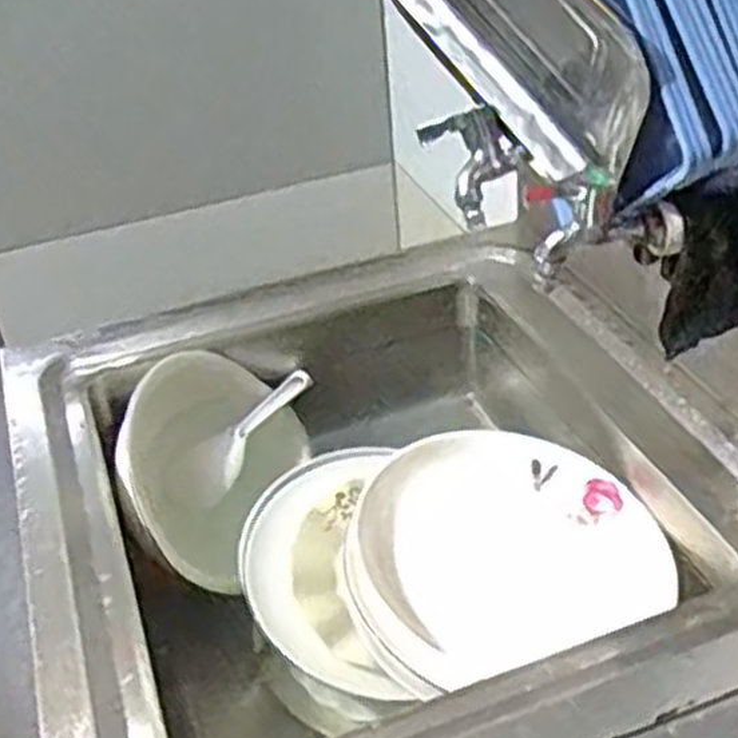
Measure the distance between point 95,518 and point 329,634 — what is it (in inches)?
8.01

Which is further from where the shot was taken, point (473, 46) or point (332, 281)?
point (332, 281)

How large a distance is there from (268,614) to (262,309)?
314mm

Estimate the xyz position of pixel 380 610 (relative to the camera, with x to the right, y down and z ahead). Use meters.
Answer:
(0.009, 0.185, 0.767)

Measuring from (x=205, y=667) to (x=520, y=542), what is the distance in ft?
0.889

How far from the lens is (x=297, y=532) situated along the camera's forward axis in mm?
850

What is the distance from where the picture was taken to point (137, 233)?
4.805 ft

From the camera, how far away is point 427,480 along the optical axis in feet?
2.710

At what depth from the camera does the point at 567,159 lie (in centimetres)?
77.4

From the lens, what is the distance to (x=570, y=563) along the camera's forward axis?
2.658ft

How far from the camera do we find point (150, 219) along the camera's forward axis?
57.06 inches

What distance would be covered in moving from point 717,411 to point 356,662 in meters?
0.362

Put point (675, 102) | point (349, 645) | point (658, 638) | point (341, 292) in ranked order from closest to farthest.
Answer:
1. point (675, 102)
2. point (658, 638)
3. point (349, 645)
4. point (341, 292)

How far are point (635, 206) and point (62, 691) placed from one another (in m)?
0.506

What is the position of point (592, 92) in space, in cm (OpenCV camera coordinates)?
(16.7, -20.6, 73.1)

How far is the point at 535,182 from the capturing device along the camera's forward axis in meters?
0.829

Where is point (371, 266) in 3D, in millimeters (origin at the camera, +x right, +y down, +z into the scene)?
(2, -109, 1051)

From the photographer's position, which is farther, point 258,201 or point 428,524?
point 258,201

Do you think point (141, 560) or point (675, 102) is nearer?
point (675, 102)

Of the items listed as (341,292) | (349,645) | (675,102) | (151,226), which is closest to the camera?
(675,102)

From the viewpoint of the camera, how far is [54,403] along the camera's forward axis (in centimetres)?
93.5

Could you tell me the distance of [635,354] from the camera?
95.1 cm

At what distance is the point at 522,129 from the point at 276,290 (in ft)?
1.032
